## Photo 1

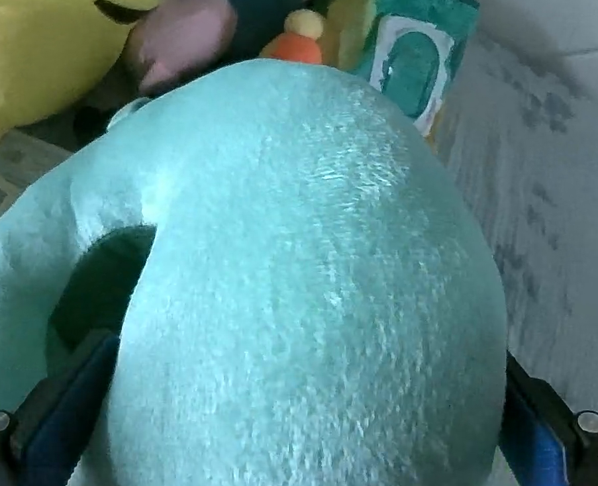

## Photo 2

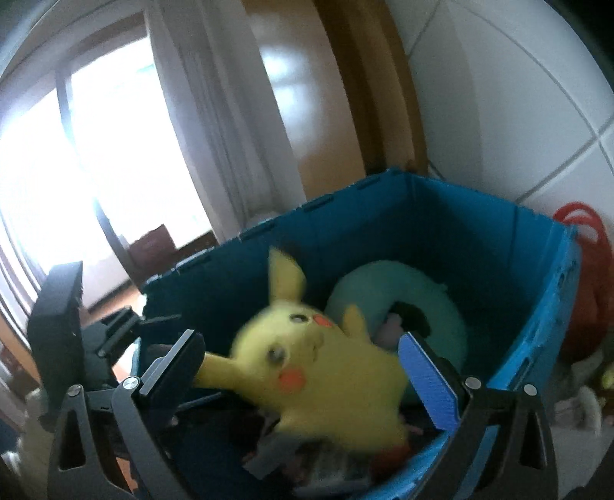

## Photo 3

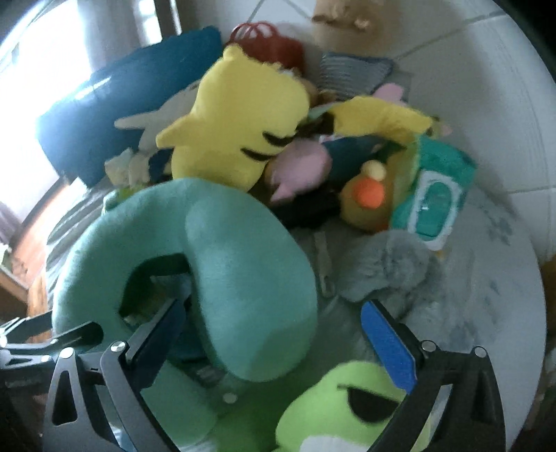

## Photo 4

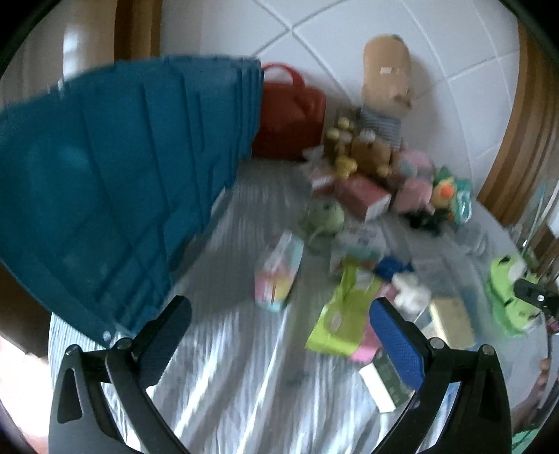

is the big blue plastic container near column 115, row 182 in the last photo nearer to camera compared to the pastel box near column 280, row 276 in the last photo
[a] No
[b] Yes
[b] Yes
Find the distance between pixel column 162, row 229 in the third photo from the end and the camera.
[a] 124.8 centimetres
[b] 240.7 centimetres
[a] 124.8 centimetres
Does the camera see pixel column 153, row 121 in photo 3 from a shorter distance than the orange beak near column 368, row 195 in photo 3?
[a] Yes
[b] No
[b] No
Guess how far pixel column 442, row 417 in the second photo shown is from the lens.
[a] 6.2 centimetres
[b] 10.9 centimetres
[a] 6.2 centimetres
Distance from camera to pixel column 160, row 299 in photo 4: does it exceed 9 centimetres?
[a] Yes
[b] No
[a] Yes
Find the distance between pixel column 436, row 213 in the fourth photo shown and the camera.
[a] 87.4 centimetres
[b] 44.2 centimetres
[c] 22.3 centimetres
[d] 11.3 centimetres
[b] 44.2 centimetres
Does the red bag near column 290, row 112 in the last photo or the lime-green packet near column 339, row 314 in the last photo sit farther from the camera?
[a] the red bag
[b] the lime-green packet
[a] the red bag
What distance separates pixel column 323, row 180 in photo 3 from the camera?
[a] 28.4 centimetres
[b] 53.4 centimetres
[a] 28.4 centimetres
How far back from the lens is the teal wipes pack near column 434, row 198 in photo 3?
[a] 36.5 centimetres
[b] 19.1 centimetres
[b] 19.1 centimetres
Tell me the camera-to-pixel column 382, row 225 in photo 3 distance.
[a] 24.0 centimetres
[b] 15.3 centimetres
[a] 24.0 centimetres
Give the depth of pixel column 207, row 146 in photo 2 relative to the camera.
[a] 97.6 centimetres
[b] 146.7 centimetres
[a] 97.6 centimetres
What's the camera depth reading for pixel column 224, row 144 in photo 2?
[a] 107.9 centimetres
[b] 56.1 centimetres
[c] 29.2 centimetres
[a] 107.9 centimetres
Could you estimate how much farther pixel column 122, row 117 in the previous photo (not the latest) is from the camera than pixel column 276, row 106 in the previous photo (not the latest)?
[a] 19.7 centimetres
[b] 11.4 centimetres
[a] 19.7 centimetres
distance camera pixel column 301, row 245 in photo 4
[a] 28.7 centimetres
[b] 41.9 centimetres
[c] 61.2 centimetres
[a] 28.7 centimetres
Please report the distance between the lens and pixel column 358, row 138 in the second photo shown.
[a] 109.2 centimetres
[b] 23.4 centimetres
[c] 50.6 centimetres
[c] 50.6 centimetres
